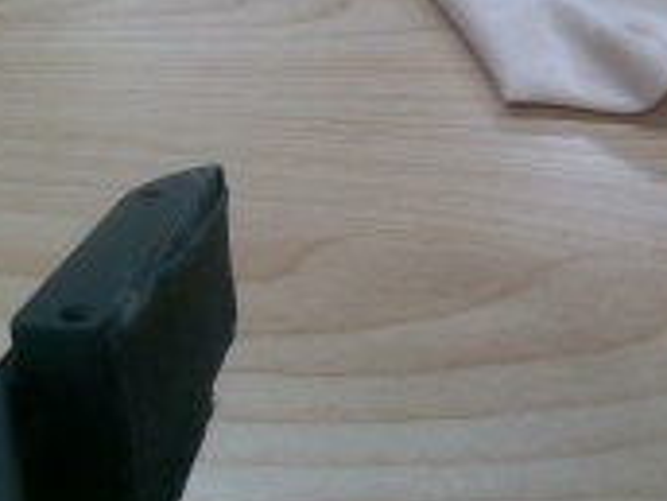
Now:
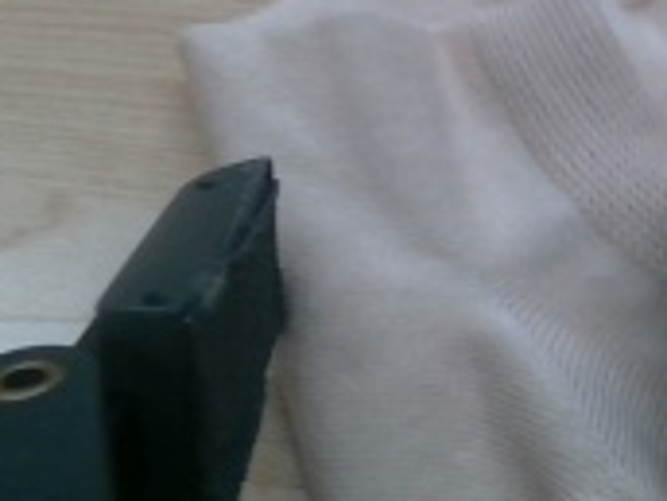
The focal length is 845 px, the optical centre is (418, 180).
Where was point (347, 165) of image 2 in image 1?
out of view
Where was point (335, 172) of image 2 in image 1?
out of view
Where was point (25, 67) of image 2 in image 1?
out of view
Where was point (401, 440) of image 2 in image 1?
[519, 35]
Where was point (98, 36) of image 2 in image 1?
out of view
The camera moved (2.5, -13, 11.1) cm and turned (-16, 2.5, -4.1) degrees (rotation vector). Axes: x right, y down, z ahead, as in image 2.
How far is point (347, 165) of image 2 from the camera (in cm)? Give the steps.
Same point in image 1: out of view, so can't triangulate
Depth by eye ~ 9.9 cm
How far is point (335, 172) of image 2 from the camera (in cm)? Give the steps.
Same point in image 1: out of view, so can't triangulate
Depth by eye ~ 9.9 cm
